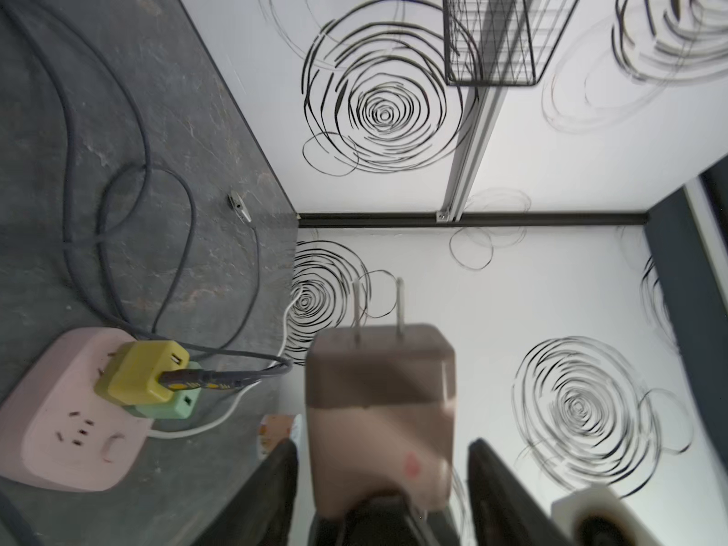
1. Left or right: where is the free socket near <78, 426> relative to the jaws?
left
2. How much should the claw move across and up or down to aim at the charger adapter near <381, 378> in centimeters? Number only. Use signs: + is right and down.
[-0.1, -3.2]
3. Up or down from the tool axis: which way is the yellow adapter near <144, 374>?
down
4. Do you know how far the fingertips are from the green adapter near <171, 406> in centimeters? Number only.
22.6
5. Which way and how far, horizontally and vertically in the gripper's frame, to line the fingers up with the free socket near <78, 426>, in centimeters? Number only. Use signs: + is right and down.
[-21.0, 9.3]
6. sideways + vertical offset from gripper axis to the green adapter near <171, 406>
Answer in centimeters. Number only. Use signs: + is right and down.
[-16.7, 10.6]
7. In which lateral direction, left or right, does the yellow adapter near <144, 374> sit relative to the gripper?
left
